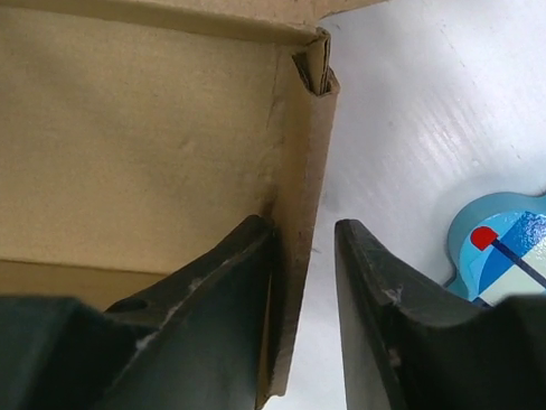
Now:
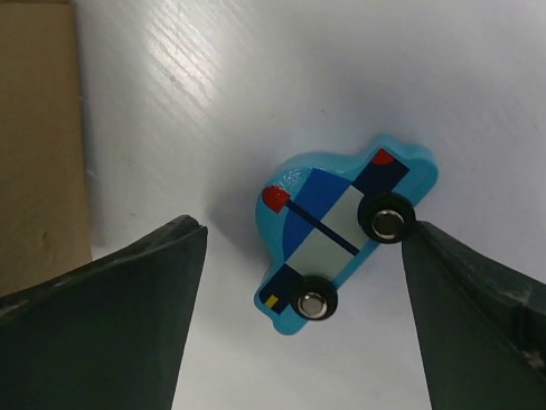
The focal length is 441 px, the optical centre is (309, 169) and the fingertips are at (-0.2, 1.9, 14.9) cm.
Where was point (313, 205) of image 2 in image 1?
[517, 244]
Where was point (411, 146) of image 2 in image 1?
out of view
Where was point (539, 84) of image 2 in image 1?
out of view
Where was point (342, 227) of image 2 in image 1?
[540, 264]
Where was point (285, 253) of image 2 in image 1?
[481, 287]
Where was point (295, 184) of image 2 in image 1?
[504, 225]
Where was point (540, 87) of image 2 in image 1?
out of view
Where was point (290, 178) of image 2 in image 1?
[499, 220]
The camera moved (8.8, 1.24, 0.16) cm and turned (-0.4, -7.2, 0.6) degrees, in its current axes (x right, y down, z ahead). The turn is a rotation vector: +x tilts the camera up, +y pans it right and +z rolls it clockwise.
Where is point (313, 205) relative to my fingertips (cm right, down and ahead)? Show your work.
Same point in image 1: (517, 244)
Lens distortion: small
Corrected for the turn = (517, 244) rotated by (0.4, 7.2, -0.6) degrees = (590, 243)
Disparity in x = 590 - 313 = 277 px
Pixels from centre = 590 - 309 = 281 px
Depth = (focal length × move right - pixels from centre × move ahead) / disparity = (441 × 8.8 - 281 × 0.16) / 277 = (3880.8 - 44.96) / 277 = 3835.84 / 277 = 13.8 cm
Right of the camera = (x - centre x) × depth / focal length = (313 - 309) × 13.8 / 441 = 0.1 cm
Down from the camera = (y - centre y) × depth / focal length = (205 - 169) × 13.8 / 441 = 1.1 cm
Offset = (right, down, depth) - fingertips = (0.1, 1.1, 13.8) - (-0.2, 1.9, 14.9) = (0.3, -0.8, -1.1) cm
Between the fingers? maybe
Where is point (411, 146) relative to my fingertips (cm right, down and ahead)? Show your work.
Same point in image 1: out of view, so can't triangulate
Depth by eye ≈ 13.7 cm
Right of the camera = (x - centre x) × depth / focal length = (411 - 309) × 13.7 / 441 = 3.2 cm
Down from the camera = (y - centre y) × depth / focal length = (146 - 169) × 13.7 / 441 = -0.7 cm
Offset = (right, down, depth) - fingertips = (3.2, -0.7, 13.7) - (-0.2, 1.9, 14.9) = (3.4, -2.6, -1.2) cm
Between the fingers? no
